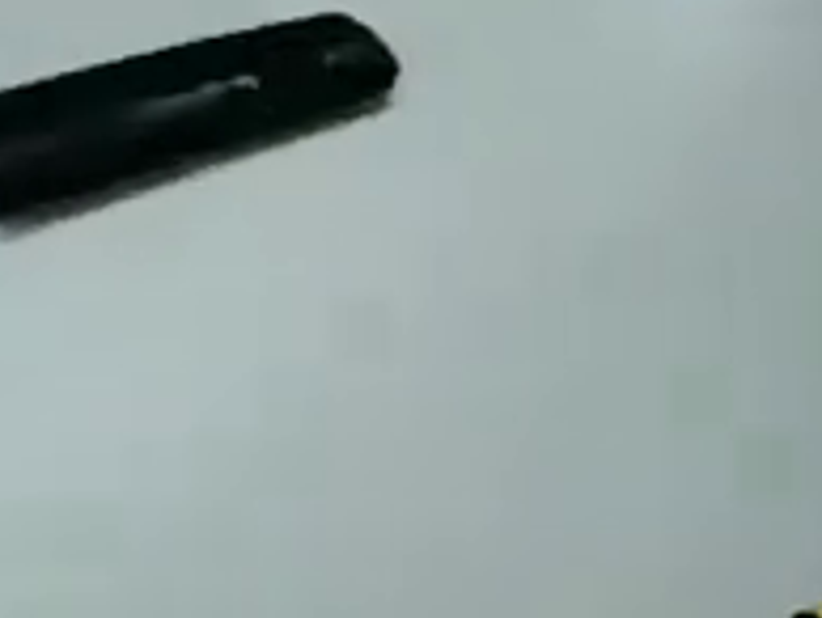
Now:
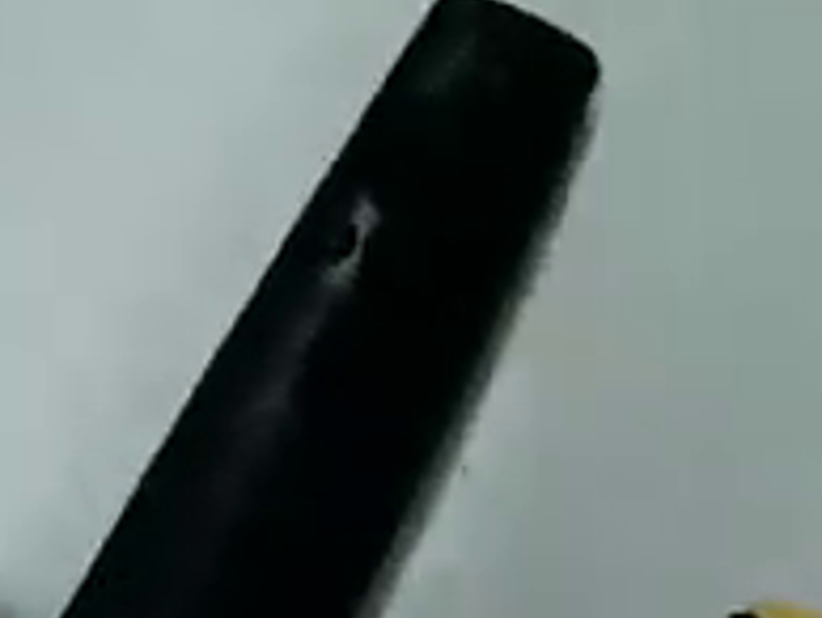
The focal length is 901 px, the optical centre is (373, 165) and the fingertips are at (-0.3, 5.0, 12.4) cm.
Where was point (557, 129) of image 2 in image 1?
[358, 94]
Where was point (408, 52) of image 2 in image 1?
[302, 23]
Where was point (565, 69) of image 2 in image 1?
[376, 65]
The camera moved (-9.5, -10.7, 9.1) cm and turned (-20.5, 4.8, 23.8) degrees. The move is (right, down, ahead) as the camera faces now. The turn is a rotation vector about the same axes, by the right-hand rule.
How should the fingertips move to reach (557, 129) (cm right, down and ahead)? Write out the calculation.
Same point in image 1: (358, 94)
Lens distortion: small
With the camera's turn undone = (358, 94) rotated by (20.5, -4.8, -23.8) degrees = (177, -216)
Shift in x = 177 − 557 = -380 px
Pixels from centre = 177 − 373 = -196 px
Depth = (focal length × move right − pixels from centre × move ahead) ÷ shift = (901 × (-9.5) − (-196) × 9.1) ÷ (-380) = (-8559.5 − (-1783.6)) ÷ (-380) = -6775.9 ÷ (-380) = 17.8 cm
Right of the camera = (x − centre x) × depth ÷ focal length = (557 − 373) × 17.8 ÷ 901 = 3.6 cm
Down from the camera = (y − centre y) × depth ÷ focal length = (129 − 165) × 17.8 ÷ 901 = -0.7 cm
Offset = (right, down, depth) − fingertips = (3.6, -0.7, 17.8) − (-0.3, 5.0, 12.4) = (3.9, -5.7, 5.4) cm
Between the fingers? no
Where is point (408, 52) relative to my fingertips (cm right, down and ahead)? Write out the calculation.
Same point in image 1: (302, 23)
Lens distortion: small
With the camera's turn undone = (302, 23) rotated by (20.5, -4.8, -23.8) degrees = (82, -271)
Shift in x = 82 − 408 = -326 px
Pixels from centre = 82 − 373 = -291 px
Depth = (focal length × move right − pixels from centre × move ahead) ÷ shift = (901 × (-9.5) − (-291) × 9.1) ÷ (-326) = (-8559.5 − (-2648.1)) ÷ (-326) = -5911.4 ÷ (-326) = 18.1 cm
Right of the camera = (x − centre x) × depth ÷ focal length = (408 − 373) × 18.1 ÷ 901 = 0.7 cm
Down from the camera = (y − centre y) × depth ÷ focal length = (52 − 165) × 18.1 ÷ 901 = -2.3 cm
Offset = (right, down, depth) − fingertips = (0.7, -2.3, 18.1) − (-0.3, 5.0, 12.4) = (1.0, -7.3, 5.7) cm
Between the fingers? no
